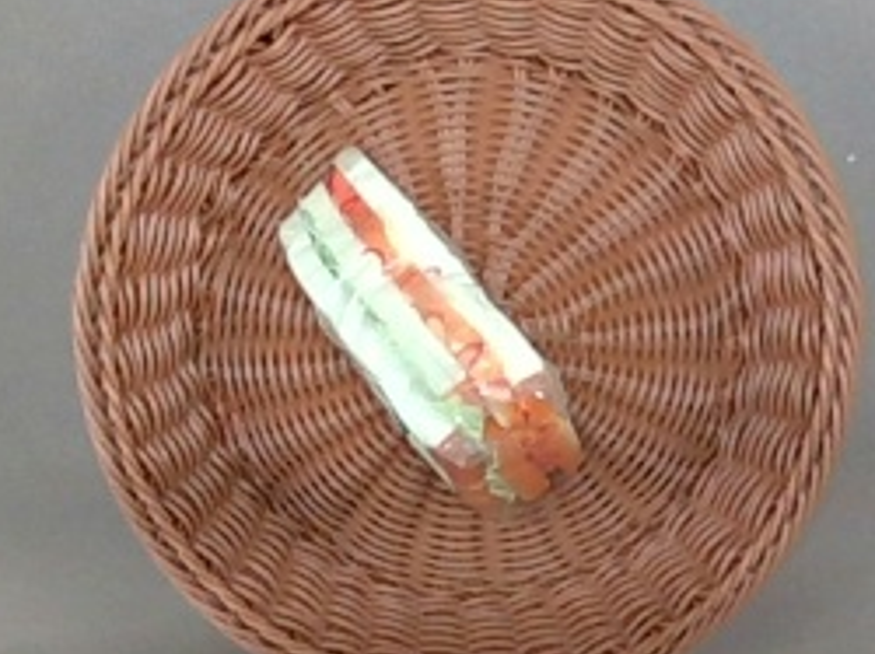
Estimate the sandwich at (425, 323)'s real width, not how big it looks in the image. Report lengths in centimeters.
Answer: Close to 4.9 centimeters.
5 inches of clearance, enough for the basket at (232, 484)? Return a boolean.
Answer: False
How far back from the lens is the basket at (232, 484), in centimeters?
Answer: Estimated at 55.6 centimeters.
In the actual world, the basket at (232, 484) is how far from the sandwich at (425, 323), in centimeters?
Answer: Straight line: 13.7 centimeters.
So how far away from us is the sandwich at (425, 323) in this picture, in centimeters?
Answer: Depth: 46.4 centimeters.
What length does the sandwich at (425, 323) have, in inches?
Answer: Looks like 5.7 inches.
